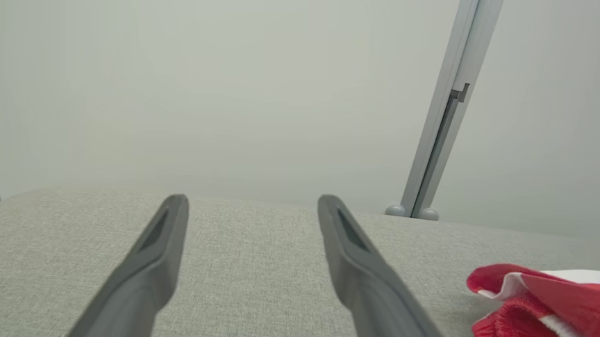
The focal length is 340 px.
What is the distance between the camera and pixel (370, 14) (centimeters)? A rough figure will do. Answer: about 62 cm
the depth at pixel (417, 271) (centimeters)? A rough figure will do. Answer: about 34 cm
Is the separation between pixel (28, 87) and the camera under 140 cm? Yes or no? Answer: yes
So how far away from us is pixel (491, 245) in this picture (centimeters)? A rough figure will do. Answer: about 42 cm
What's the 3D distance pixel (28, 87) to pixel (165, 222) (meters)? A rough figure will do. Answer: about 0.82 m
